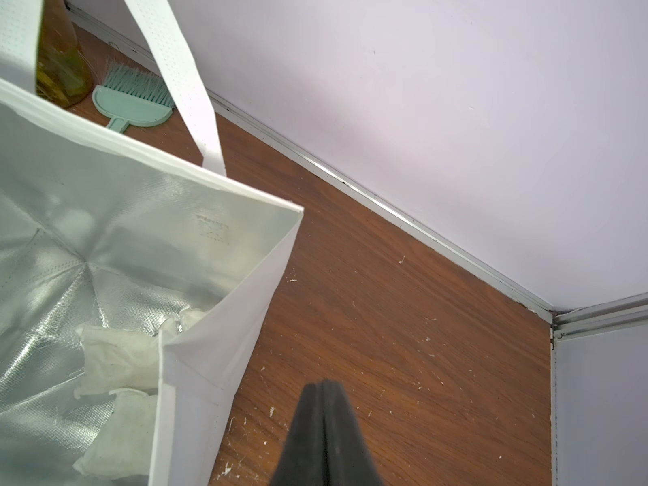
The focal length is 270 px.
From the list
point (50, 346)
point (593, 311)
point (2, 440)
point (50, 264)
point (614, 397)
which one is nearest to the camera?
point (2, 440)

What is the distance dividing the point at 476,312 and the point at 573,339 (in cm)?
16.3

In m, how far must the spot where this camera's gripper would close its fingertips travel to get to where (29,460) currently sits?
0.344

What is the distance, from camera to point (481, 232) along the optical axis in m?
0.478

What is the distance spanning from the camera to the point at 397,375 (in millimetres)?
400

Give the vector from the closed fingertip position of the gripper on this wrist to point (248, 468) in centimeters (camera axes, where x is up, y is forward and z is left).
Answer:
(-18.4, 20.3, 8.0)

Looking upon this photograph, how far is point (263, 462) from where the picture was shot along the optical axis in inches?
11.99

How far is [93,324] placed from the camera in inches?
12.00

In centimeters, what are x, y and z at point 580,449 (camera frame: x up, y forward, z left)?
(-27.6, 40.6, -36.5)

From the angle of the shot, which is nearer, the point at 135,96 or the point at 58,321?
the point at 58,321

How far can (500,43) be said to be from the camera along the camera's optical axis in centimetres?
30.2

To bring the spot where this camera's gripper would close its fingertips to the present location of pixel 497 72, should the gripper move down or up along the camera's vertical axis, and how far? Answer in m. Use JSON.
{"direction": "up", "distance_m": 0.231}

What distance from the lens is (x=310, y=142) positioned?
507mm

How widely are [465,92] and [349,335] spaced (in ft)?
1.105

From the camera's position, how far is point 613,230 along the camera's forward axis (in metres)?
0.383

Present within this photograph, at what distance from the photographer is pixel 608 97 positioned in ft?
0.973

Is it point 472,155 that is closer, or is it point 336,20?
point 336,20

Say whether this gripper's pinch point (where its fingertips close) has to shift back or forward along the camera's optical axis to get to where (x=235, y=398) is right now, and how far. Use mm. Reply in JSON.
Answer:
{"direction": "forward", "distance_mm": 229}

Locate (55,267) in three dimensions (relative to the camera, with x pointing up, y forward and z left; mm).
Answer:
(-28, 316, 332)

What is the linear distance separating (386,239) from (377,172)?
0.117m

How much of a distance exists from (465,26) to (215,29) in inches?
14.40

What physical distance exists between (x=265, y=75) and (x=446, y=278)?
462 mm

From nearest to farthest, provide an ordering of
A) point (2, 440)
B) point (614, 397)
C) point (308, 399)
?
point (308, 399) → point (2, 440) → point (614, 397)

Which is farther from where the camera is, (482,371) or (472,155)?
(482,371)

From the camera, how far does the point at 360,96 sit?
0.408 metres

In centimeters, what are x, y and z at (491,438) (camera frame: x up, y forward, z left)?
(-26.1, 40.1, -23.8)

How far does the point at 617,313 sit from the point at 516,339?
0.140m
